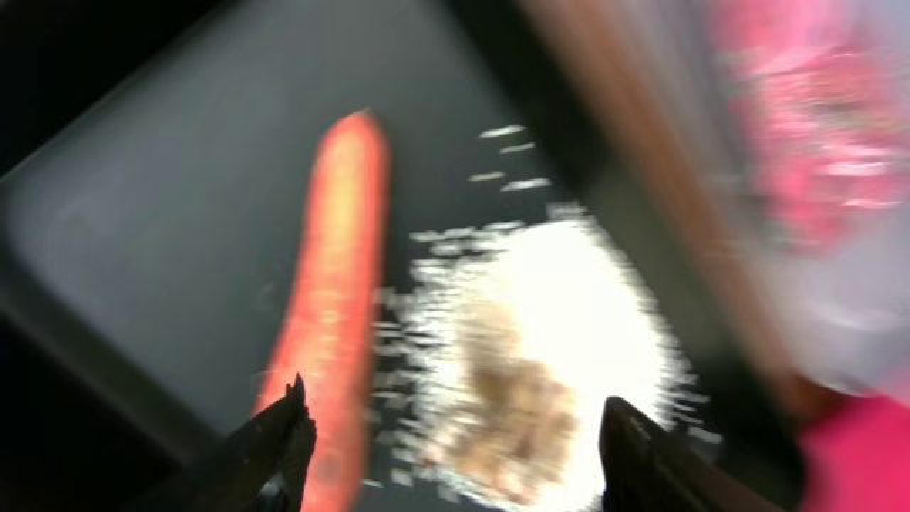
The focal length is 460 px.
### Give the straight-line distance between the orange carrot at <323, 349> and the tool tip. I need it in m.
0.07 m

